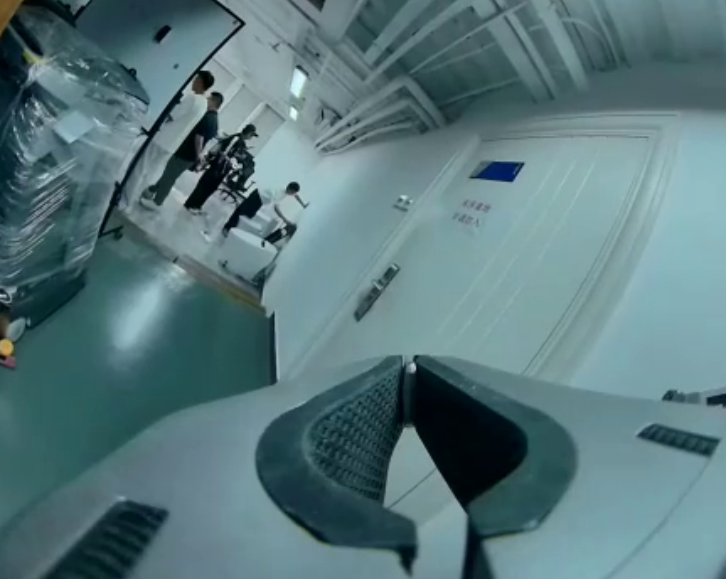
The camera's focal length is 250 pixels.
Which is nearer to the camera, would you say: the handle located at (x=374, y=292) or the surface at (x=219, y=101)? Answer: The handle located at (x=374, y=292) is closer to the camera.
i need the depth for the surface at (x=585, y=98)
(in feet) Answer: 2 ft from the camera.
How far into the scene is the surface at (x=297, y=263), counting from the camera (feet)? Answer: Looks like 9 ft.
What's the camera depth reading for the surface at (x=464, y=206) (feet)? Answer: About 3 ft from the camera.
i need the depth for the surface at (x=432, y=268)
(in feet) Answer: About 3 ft from the camera.
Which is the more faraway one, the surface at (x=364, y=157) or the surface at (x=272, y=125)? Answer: Probably the surface at (x=272, y=125).
